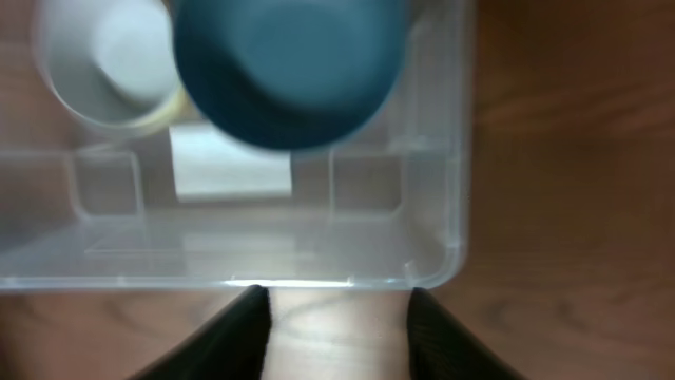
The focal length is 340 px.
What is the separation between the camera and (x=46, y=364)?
40.7cm

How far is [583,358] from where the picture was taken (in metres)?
0.368

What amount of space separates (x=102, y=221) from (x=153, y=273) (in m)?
0.080

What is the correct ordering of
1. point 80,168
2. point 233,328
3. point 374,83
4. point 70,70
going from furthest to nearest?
1. point 80,168
2. point 70,70
3. point 374,83
4. point 233,328

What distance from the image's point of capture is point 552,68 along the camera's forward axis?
0.322 metres

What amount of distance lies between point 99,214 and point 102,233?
22mm

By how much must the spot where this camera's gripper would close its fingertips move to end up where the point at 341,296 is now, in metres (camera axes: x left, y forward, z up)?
(-0.008, 0.277, -0.082)

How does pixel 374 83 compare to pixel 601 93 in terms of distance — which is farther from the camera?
pixel 601 93

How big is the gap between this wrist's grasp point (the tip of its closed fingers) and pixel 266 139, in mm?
210

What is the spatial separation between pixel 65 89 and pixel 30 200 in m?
0.168

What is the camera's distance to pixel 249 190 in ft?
1.168

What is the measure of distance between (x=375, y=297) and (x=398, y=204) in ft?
0.344

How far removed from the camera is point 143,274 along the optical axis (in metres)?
0.380

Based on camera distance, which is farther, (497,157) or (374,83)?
(497,157)

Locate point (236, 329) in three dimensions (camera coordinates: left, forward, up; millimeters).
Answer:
(21, 73, -30)

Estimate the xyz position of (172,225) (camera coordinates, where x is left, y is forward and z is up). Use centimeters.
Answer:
(17.5, 36.9, -4.0)

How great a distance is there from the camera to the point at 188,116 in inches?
13.62

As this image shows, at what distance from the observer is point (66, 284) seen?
0.388 m

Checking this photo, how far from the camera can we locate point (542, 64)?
32.2 cm

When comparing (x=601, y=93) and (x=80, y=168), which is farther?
(x=80, y=168)

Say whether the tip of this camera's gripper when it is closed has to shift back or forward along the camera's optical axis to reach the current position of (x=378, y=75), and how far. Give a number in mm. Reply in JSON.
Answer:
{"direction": "forward", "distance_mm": 170}

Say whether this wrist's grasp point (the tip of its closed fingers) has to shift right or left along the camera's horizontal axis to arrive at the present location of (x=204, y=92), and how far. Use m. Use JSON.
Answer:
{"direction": "left", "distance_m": 0.100}

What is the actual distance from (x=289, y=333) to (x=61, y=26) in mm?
362

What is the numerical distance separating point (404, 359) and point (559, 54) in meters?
0.350

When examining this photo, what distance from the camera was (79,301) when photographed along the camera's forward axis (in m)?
0.391

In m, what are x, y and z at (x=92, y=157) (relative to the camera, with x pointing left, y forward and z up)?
(0.258, 0.362, 0.033)

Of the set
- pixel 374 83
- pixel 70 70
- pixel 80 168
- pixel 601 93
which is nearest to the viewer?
pixel 374 83
